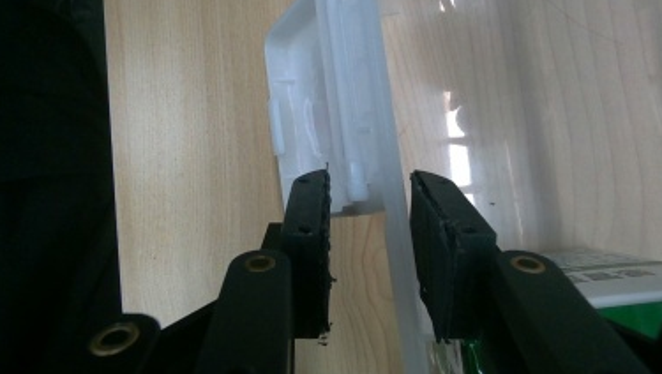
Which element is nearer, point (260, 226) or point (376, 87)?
point (376, 87)

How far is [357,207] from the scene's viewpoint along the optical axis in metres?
0.073

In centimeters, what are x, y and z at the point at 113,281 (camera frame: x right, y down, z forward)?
(-15.2, 6.6, 27.0)

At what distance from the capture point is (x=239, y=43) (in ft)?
0.630

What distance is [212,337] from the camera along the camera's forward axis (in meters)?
0.054

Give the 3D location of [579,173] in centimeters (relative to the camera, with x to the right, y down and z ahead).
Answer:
(11.3, -0.6, 17.2)

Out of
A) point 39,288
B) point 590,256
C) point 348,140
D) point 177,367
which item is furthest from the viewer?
point 39,288

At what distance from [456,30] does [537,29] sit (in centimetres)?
3.8

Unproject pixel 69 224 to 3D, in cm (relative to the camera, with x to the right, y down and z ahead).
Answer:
(-15.9, 2.3, 23.5)

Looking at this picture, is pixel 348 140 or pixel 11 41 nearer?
pixel 348 140

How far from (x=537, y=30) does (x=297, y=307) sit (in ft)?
0.569

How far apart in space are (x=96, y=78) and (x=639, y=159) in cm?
32.6

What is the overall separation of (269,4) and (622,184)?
0.188 meters

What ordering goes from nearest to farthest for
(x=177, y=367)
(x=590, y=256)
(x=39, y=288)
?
(x=177, y=367) → (x=590, y=256) → (x=39, y=288)

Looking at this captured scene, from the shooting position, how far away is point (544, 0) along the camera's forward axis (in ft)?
0.581

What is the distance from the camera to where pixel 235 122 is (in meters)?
0.190

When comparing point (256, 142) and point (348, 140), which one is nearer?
point (348, 140)

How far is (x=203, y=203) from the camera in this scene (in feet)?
0.623

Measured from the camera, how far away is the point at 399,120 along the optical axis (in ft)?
0.595

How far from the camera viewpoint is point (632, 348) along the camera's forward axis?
6.2 centimetres

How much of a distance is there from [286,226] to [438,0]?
0.509ft

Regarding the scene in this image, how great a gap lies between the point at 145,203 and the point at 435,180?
154mm

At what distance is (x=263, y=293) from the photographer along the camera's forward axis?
63 millimetres
